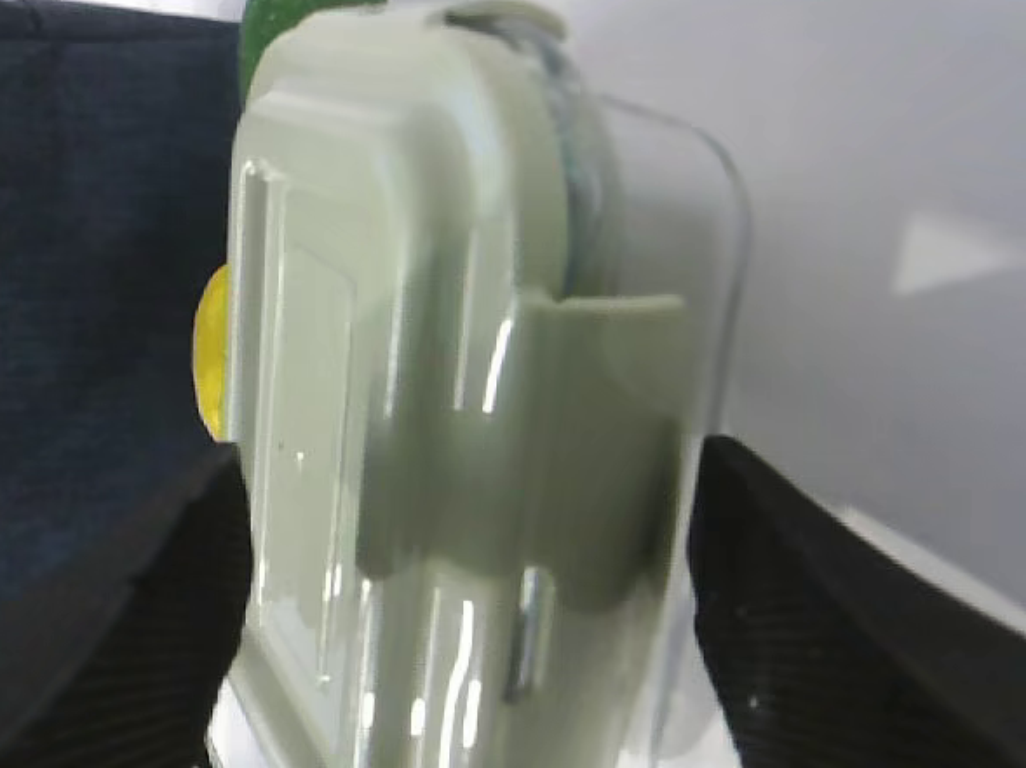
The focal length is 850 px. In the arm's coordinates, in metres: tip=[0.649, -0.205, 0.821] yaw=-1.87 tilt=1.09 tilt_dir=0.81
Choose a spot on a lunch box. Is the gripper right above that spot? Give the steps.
Lunch box: pixel (434, 401)
Going straight down, the gripper lands at: (464, 497)
Offset right in the picture ≈ 0.013 m (measured parallel to the ground, though from here the point appears left of the landing spot)
Offset up in the picture ≈ 0.016 m
Picture right, in the arm's axes = (cos(yaw), sin(yaw)) = (cos(-1.87), sin(-1.87)) = (-0.295, -0.956)
Picture up, in the arm's axes = (-sin(yaw), cos(yaw)) = (0.956, -0.295)
Move = offset right * picture right + offset up * picture up = 0.013 * (-0.295, -0.956) + 0.016 * (0.956, -0.295) = (0.011, -0.017) m
Goal = tip + move = (0.649, -0.205) + (0.011, -0.017) = (0.660, -0.222) m
Distance to move = sqrt(0.011^2 + (-0.017)^2) = 0.02025 m
Lined up (within 0.02 m)? 0.02025 >= 0.02, so no
